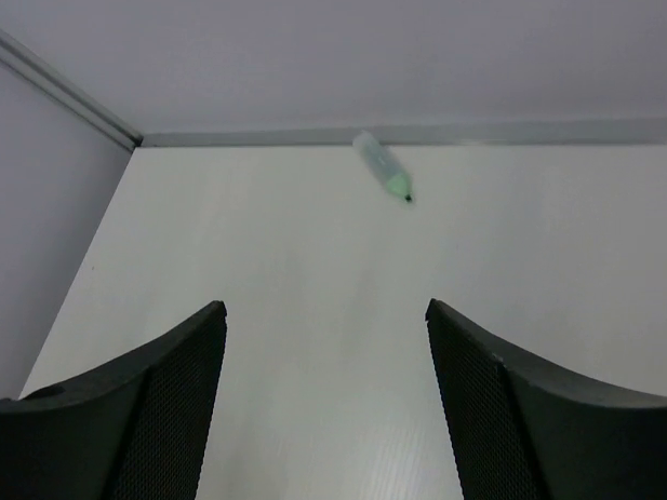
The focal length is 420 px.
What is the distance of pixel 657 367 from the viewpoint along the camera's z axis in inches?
11.08

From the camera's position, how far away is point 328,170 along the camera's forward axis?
47.3cm

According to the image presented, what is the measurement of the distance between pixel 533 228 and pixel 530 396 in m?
0.311

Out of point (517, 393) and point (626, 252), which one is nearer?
point (517, 393)

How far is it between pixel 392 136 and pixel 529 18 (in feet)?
0.616

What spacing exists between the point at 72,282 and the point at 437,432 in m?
0.534

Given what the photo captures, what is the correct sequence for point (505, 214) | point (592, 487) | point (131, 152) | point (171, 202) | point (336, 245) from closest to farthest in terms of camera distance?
1. point (592, 487)
2. point (505, 214)
3. point (336, 245)
4. point (171, 202)
5. point (131, 152)

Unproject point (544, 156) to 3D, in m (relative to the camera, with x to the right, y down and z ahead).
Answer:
(0.187, -0.083, 0.374)

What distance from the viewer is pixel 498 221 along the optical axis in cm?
36.7

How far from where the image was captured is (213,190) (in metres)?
0.541

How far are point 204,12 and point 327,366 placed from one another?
34.8 cm

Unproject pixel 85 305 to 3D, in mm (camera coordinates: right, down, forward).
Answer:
(-332, 74, 561)

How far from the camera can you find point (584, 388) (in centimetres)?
7.8

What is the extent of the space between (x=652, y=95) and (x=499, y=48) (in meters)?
0.129

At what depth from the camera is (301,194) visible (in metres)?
0.475

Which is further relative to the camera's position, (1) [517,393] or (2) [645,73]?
(2) [645,73]

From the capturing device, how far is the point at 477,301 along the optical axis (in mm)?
349

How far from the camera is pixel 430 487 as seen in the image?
0.309 metres

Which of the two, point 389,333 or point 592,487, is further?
point 389,333

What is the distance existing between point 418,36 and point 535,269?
0.215 m

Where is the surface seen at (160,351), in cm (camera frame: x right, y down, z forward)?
(-4.1, 2.4, 9.9)

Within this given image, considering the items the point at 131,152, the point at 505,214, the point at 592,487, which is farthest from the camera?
the point at 131,152

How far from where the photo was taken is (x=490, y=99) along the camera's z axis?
396mm
